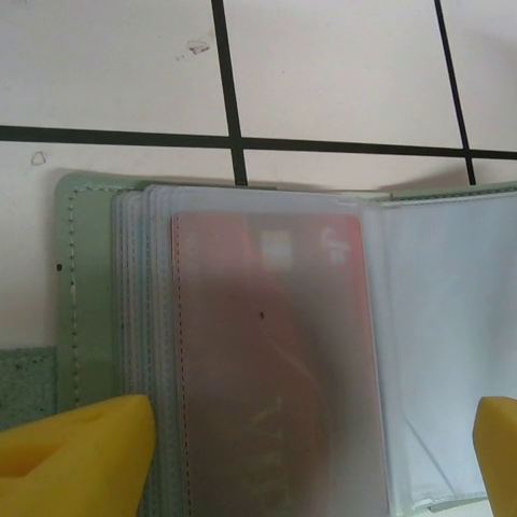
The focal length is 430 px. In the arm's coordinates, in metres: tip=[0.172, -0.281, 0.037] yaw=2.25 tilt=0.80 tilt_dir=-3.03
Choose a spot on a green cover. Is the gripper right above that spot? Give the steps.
Green cover: at (82, 312)
Going straight down, the gripper lands at: (284, 406)
Gap right in the image ≈ -0.047 m
Gap up in the image ≈ 0.023 m
Image right, in the arm's axes = (cos(yaw), sin(yaw)) = (cos(2.25), sin(2.25)) = (-0.628, 0.778)
Image up, in the arm's axes = (-sin(yaw), cos(yaw)) = (-0.778, -0.628)
Move = gap right · image right + gap up · image up = -0.047 · (-0.628, 0.778) + 0.023 · (-0.778, -0.628) = (0.012, -0.051) m
Goal = tip + move = (0.172, -0.281) + (0.012, -0.051) = (0.184, -0.332) m
Length of the move = √(0.012² + (-0.051)²) = 0.052 m
Lined up (within 0.02 m)? 0.052 ≥ 0.02, so no
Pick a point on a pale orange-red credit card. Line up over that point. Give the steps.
Pale orange-red credit card: at (273, 355)
Going straight down, the gripper lands at: (284, 406)
Gap right in the image ≈ -0.003 m
Gap up in the image ≈ 0.013 m
Image right, in the arm's axes = (cos(yaw), sin(yaw)) = (cos(2.25), sin(2.25)) = (-0.628, 0.778)
Image up, in the arm's axes = (-sin(yaw), cos(yaw)) = (-0.778, -0.628)
Move = gap right · image right + gap up · image up = -0.003 · (-0.628, 0.778) + 0.013 · (-0.778, -0.628) = (-0.008, -0.010) m
Goal = tip + move = (0.172, -0.281) + (-0.008, -0.010) = (0.164, -0.291) m
Length of the move = √((-0.008)² + (-0.010)²) = 0.013 m
Lined up to begin with (within 0.02 m)? 0.013 < 0.02, so yes
